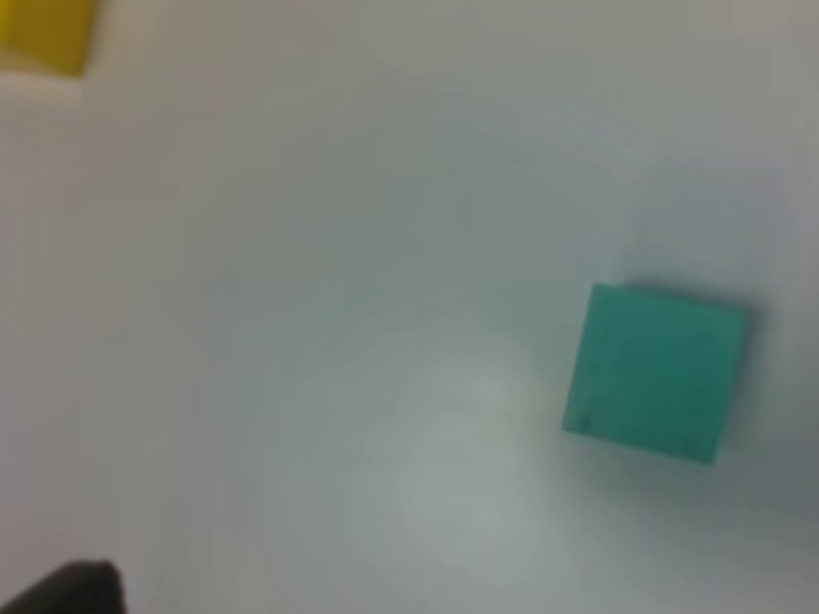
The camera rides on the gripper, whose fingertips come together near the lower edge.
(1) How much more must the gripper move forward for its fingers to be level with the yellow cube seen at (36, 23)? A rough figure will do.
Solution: 0.24 m
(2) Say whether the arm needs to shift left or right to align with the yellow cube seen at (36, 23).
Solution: Left
